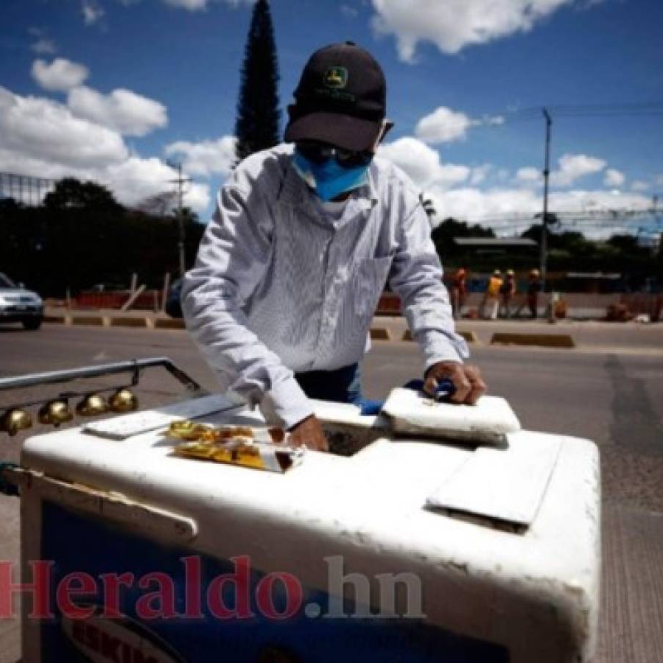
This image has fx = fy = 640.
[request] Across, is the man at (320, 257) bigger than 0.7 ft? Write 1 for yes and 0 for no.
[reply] 1
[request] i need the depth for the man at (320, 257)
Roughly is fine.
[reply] around 4 ft
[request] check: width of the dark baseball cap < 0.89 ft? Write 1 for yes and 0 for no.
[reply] 1
